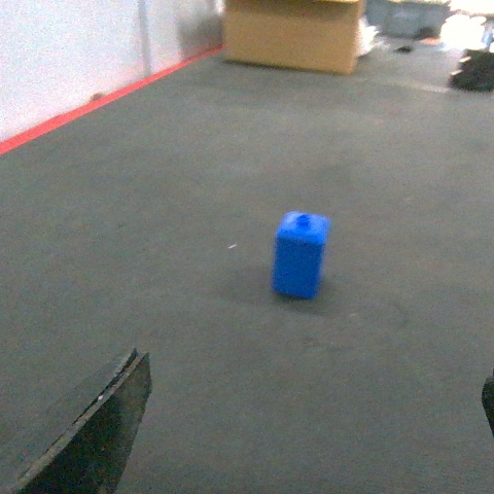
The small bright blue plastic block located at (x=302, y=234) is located 11.2 inches from the end effector's fingertips.
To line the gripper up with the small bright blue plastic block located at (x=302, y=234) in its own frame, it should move 0.4 inches to the right and 4.2 inches down.
